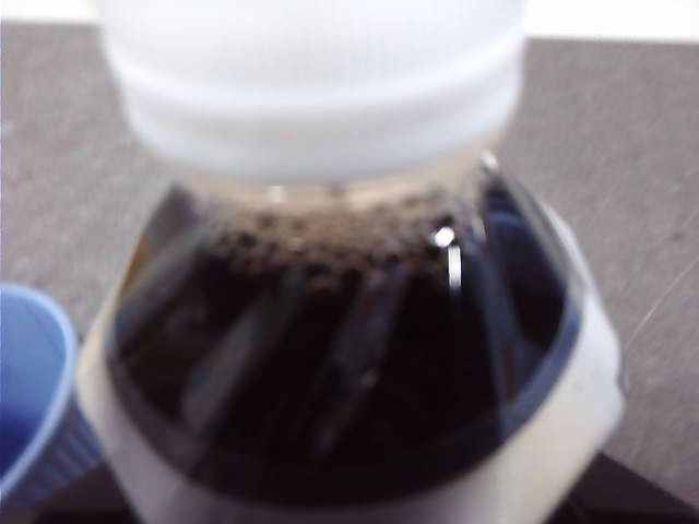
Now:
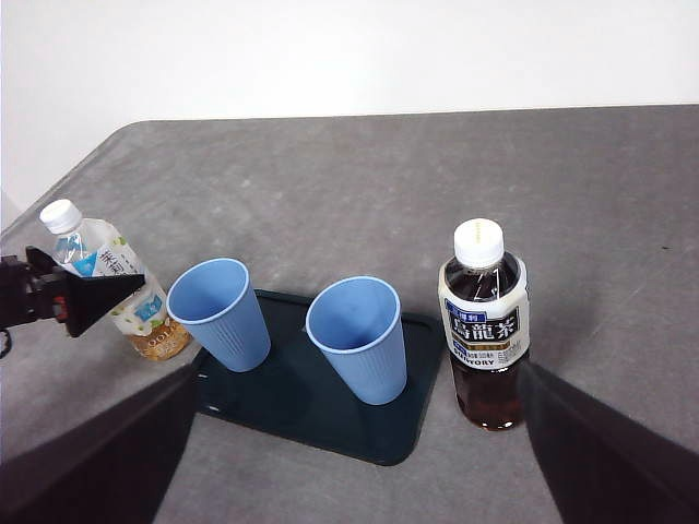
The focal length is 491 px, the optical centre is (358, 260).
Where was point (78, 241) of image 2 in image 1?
out of view
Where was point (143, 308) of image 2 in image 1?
out of view
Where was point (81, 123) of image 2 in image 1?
out of view
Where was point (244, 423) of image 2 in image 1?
out of view
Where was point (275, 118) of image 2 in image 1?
[46, 24]
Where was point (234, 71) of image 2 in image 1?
out of view
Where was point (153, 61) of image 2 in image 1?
out of view
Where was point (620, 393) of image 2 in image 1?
out of view
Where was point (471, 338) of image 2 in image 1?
out of view
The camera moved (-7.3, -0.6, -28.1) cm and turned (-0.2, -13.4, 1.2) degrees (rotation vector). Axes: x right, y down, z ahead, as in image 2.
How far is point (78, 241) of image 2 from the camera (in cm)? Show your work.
In image 1: out of view, so can't triangulate
Estimated depth ≈ 45.9 cm
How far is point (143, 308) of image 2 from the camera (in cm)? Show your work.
In image 1: out of view, so can't triangulate
Estimated depth ≈ 51.9 cm
